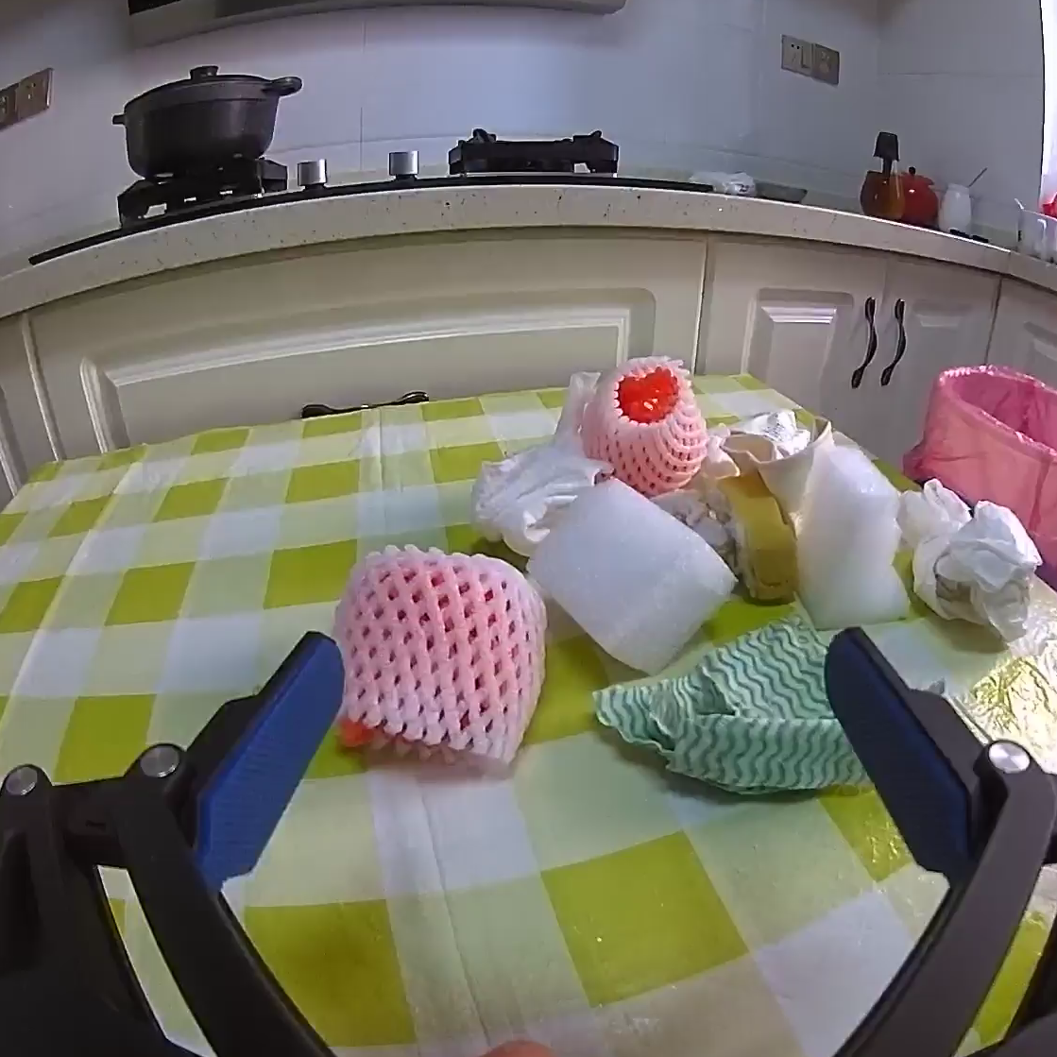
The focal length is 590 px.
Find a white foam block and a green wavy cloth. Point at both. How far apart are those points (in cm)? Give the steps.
White foam block: at (622, 567), depth ≈ 23.9 cm
Green wavy cloth: at (747, 724), depth ≈ 18.7 cm
Difference in the image plane ≈ 6.6 cm
Depth difference = 23.9 - 18.7 = 5.2 cm
Distance = √(difference in the image plane² + depth difference²) = √(6.6² + 5.2²) = 8.4 cm
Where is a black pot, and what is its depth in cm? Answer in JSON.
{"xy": [212, 119], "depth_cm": 50.8}
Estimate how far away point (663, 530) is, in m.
0.241
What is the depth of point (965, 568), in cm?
25.4
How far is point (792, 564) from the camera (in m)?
0.287
